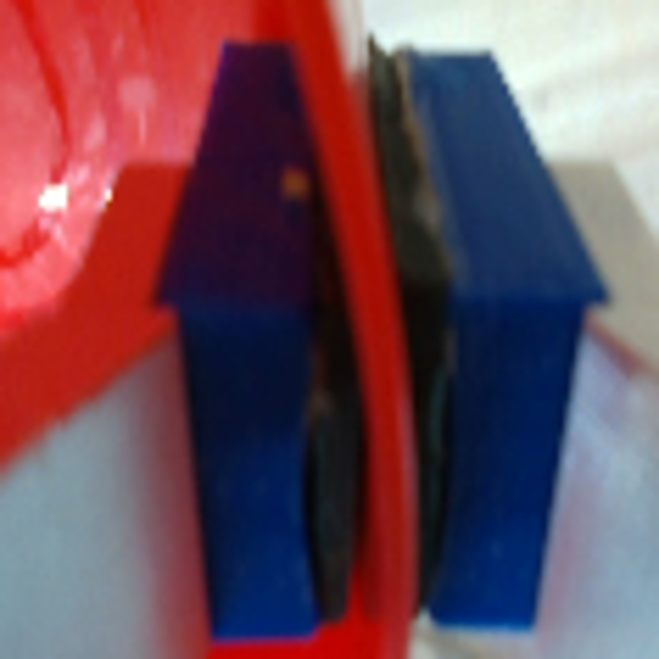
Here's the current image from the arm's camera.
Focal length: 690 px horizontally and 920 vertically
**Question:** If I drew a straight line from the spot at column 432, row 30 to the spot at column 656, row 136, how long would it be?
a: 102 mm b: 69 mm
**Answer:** a: 102 mm

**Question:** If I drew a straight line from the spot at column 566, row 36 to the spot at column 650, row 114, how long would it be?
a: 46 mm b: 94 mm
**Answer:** a: 46 mm

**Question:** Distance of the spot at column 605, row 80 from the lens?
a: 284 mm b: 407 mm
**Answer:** a: 284 mm

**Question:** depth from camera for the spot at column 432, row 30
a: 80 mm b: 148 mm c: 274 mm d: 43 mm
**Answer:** c: 274 mm

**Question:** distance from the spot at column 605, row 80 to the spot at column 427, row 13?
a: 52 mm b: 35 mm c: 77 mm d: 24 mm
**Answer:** c: 77 mm

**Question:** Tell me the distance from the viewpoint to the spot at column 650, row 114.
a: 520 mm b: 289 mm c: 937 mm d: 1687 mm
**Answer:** b: 289 mm

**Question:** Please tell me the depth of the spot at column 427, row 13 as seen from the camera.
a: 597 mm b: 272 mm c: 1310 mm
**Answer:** b: 272 mm

